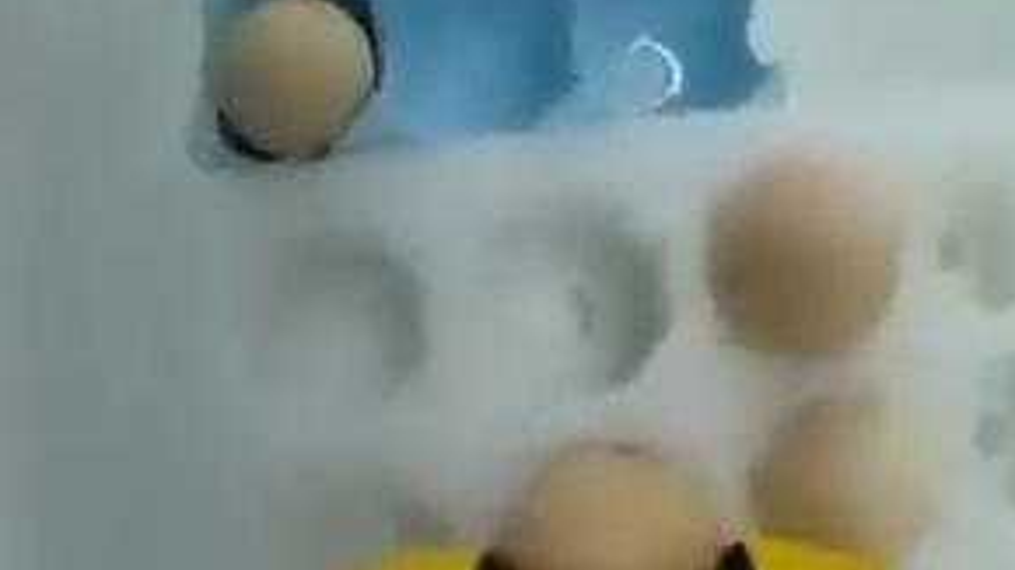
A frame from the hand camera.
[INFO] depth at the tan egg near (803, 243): 142 mm
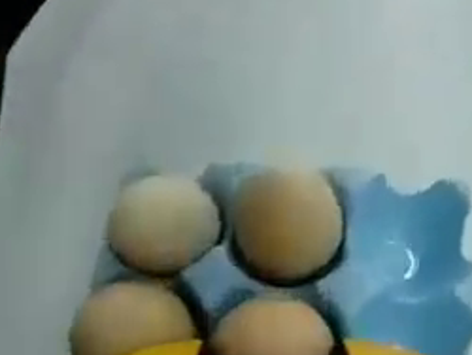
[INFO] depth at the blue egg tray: 138 mm
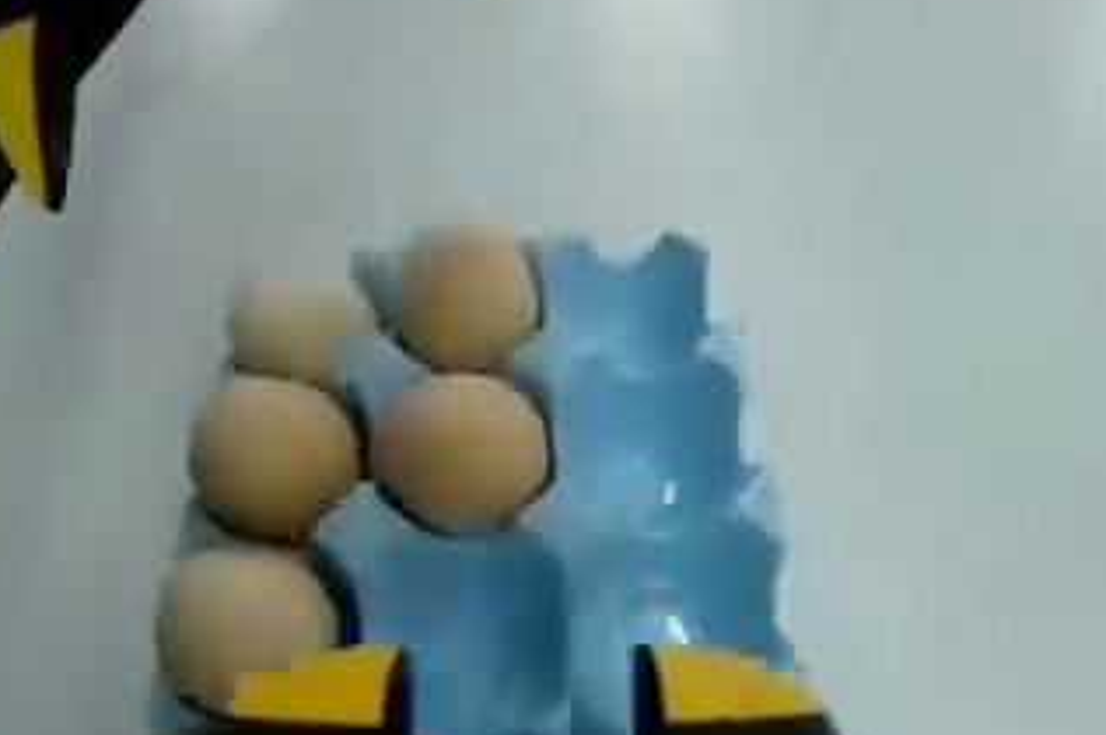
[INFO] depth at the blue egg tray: 144 mm
